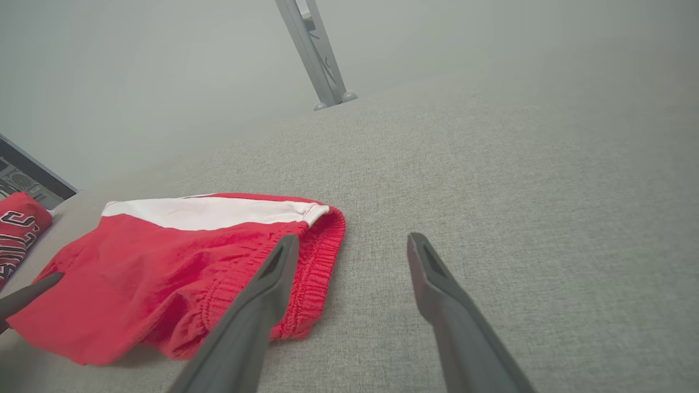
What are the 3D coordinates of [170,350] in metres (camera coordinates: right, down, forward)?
(-0.104, 0.090, 0.154)

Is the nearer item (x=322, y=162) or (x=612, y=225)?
(x=612, y=225)

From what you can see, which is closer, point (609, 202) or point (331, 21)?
point (609, 202)

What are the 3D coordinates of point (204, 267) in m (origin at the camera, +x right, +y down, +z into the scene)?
(-0.098, 0.048, 0.181)

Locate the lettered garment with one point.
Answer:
(17, 227)

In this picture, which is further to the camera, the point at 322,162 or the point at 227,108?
the point at 227,108

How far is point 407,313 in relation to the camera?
5.72 inches

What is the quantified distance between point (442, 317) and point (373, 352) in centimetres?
8.6

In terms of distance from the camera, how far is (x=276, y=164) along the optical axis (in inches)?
11.58

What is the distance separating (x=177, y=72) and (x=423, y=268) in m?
0.763

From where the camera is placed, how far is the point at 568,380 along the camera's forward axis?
0.108 meters

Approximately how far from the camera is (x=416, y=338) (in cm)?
13.6

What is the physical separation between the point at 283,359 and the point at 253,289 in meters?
0.099

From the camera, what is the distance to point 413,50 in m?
0.582

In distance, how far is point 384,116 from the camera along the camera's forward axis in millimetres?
298

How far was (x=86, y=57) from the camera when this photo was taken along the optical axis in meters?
0.597

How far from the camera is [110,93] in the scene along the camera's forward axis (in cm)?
66.6

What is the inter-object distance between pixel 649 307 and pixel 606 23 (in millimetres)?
682
